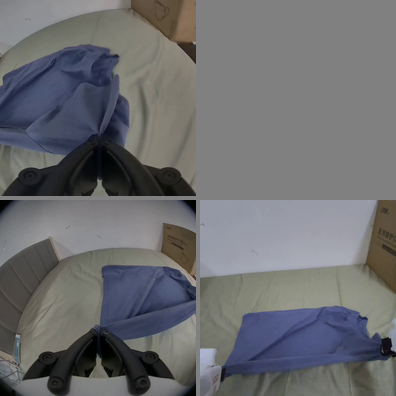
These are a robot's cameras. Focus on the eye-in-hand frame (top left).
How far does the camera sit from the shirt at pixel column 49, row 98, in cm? 27.5
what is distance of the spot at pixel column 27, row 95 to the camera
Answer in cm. 29.9
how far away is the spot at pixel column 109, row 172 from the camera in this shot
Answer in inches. 2.9
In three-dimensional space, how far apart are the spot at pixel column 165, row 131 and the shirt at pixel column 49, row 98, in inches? 12.7
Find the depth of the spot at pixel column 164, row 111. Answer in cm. 20.9
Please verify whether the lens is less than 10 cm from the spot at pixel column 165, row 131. no
